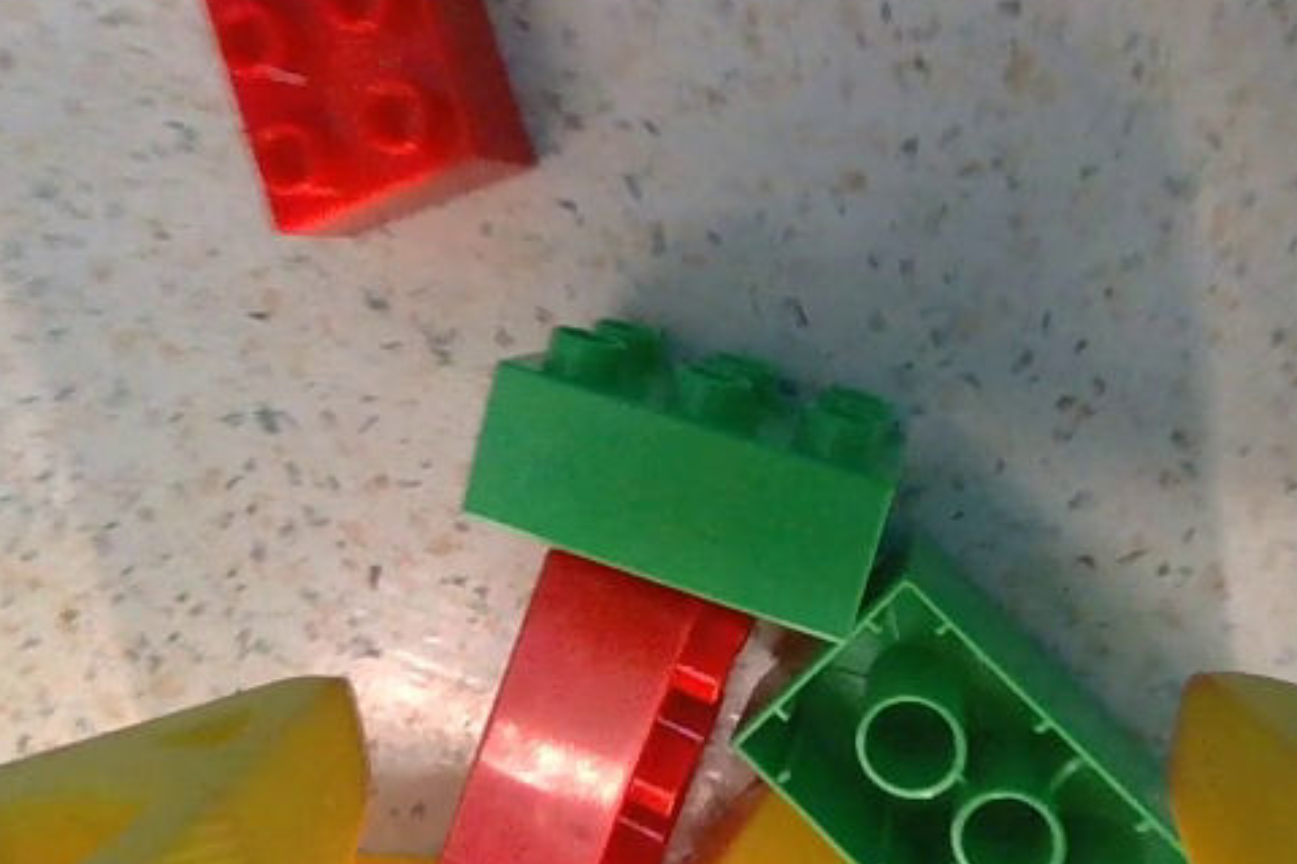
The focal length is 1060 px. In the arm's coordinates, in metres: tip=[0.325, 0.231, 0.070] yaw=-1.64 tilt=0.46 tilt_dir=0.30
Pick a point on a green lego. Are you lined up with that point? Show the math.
Green lego: pixel (697, 478)
Going straight down, the gripper lands at: (806, 642)
Offset right in the image ~ -0.012 m
Offset up in the image ~ 0.018 m
Image right, in the arm's axes = (cos(yaw), sin(yaw)) = (cos(-1.64), sin(-1.64)) = (-0.069, -0.998)
Image up, in the arm's axes = (-sin(yaw), cos(yaw)) = (0.998, -0.069)
Move = offset right * image right + offset up * image up = -0.012 * (-0.069, -0.998) + 0.018 * (0.998, -0.069) = (0.019, 0.011) m
Target = tip + move = (0.325, 0.231) + (0.019, 0.011) = (0.344, 0.242) m
Distance to move = sqrt(0.019**2 + 0.011**2) = 0.022 m
Lined up (within 0.02 m)? 0.022 >= 0.02, so no
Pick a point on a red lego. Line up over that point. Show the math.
Red lego: pixel (347, 9)
Going straight down, the gripper lands at: (806, 642)
Offset right in the image ~ -0.058 m
Offset up in the image ~ 0.076 m
Image right, in the arm's axes = (cos(yaw), sin(yaw)) = (cos(-1.64), sin(-1.64)) = (-0.069, -0.998)
Image up, in the arm's axes = (-sin(yaw), cos(yaw)) = (0.998, -0.069)
Move = offset right * image right + offset up * image up = -0.058 * (-0.069, -0.998) + 0.076 * (0.998, -0.069) = (0.080, 0.053) m
Target = tip + move = (0.325, 0.231) + (0.080, 0.053) = (0.405, 0.284) m
Distance to move = sqrt(0.080**2 + 0.053**2) = 0.096 m
Already lined up (within 0.02 m)? 0.096 >= 0.02, so no
